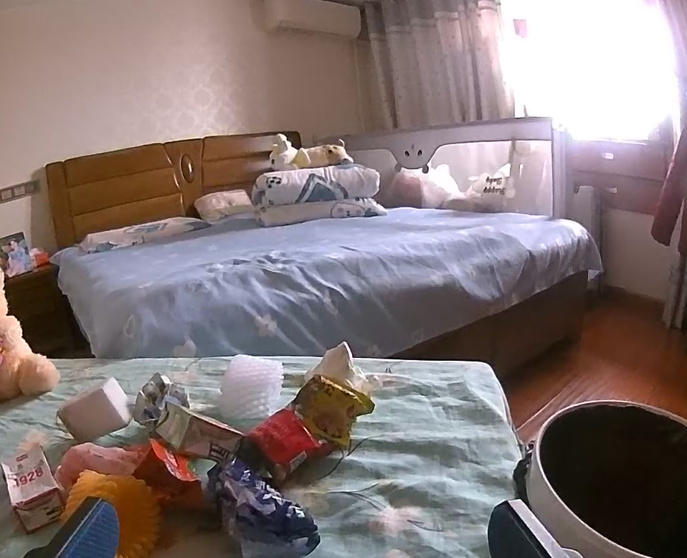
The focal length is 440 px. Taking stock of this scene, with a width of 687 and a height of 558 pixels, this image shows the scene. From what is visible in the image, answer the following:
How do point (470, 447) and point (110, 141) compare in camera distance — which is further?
point (110, 141)

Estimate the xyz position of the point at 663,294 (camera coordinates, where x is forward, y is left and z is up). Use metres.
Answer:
(2.102, -1.875, 0.027)

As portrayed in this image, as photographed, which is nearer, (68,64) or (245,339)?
(245,339)

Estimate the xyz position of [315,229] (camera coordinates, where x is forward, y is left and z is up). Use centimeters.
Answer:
(171.6, 10.4, 19.2)

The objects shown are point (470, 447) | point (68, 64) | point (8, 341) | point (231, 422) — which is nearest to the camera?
point (470, 447)

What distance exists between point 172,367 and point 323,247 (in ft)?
1.792

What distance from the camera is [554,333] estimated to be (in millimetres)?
1600

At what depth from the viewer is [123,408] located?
0.393 m

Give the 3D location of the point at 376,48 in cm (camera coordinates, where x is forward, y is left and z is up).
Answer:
(333.5, -30.6, 194.4)

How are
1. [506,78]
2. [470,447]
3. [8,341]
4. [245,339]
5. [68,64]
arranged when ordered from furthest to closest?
[506,78] > [68,64] > [245,339] > [8,341] > [470,447]

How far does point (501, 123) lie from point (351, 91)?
1899 millimetres

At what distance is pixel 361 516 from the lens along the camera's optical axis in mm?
283

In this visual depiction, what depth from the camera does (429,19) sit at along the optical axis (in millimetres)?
2904

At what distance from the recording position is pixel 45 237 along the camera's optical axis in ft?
7.219

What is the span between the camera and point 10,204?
6.726 feet

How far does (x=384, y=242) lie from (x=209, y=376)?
2.130 ft

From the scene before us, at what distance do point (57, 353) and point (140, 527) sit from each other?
2139mm

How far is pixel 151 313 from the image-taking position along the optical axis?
27.71 inches

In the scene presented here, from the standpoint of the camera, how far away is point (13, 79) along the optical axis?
196.3 cm

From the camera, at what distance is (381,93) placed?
3.410 metres

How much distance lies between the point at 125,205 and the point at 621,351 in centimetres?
275.0

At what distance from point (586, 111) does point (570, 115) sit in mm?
128

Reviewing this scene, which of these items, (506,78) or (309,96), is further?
(309,96)
